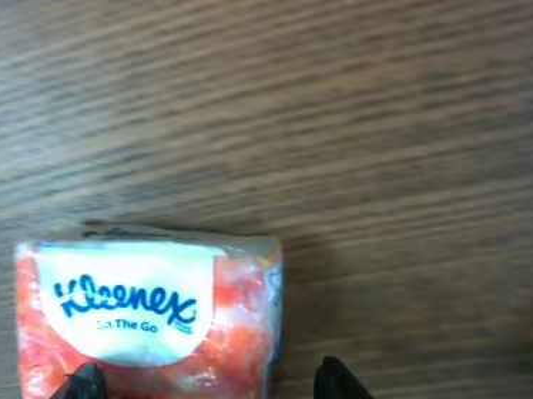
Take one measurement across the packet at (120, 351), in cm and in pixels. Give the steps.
Physical size ≈ 5.3 cm
Edges: (19, 351), (275, 351)
Apparent size = 275 - 19 = 256 px
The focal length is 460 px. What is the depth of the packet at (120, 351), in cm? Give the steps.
Depth = focal length × physical size / apparent size = 460 × 5.3 / 256 = 9.5 cm
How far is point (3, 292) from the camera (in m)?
0.128
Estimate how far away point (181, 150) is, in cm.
11.4
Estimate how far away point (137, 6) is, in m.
0.112
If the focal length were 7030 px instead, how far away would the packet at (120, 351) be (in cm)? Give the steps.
Depth = focal length × physical size / apparent size = 7030 × 5.3 / 256 = 145.5 cm
